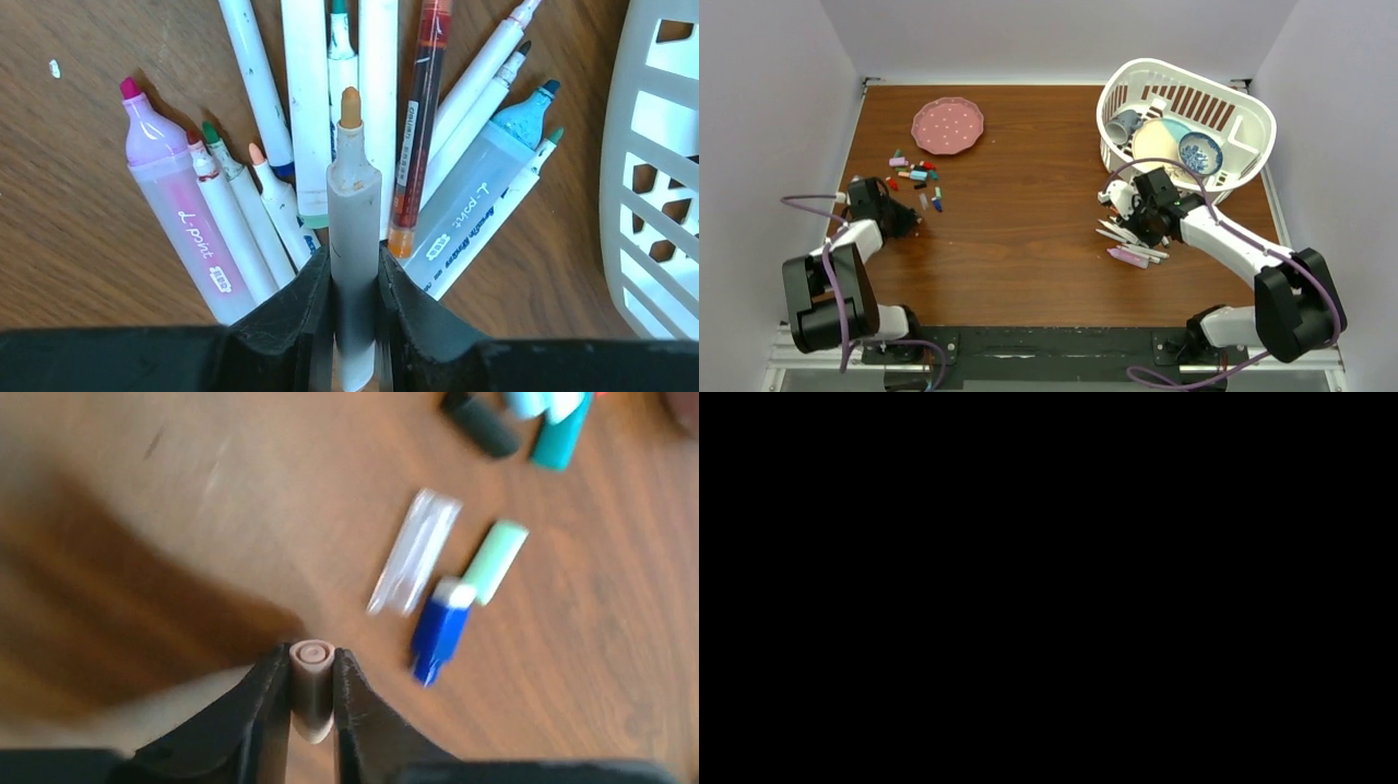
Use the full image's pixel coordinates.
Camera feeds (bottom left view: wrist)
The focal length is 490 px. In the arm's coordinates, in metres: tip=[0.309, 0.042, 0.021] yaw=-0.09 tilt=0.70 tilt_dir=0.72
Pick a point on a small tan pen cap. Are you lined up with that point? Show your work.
Small tan pen cap: at (312, 686)
Where the gripper would land if lowered straight down: (298, 643)
Gap right in the image ~ -0.008 m, after correcting for the viewing angle (in raw pixels, the point is right of the landing spot)
Gap up in the image ~ 0.002 m
Image right, in the arm's axes = (cos(yaw), sin(yaw)) = (cos(-0.09), sin(-0.09)) = (0.996, -0.090)
Image up, in the arm's axes = (-sin(yaw), cos(yaw)) = (0.090, 0.996)
Move = gap right * image right + gap up * image up = -0.008 * (0.996, -0.090) + 0.002 * (0.090, 0.996) = (-0.008, 0.003) m
Goal = tip + move = (0.309, 0.042) + (-0.008, 0.003) = (0.301, 0.045) m
Distance to move = sqrt((-0.008)**2 + 0.003**2) = 0.009 m
Lined up (within 0.02 m)? 0.009 < 0.02, so yes
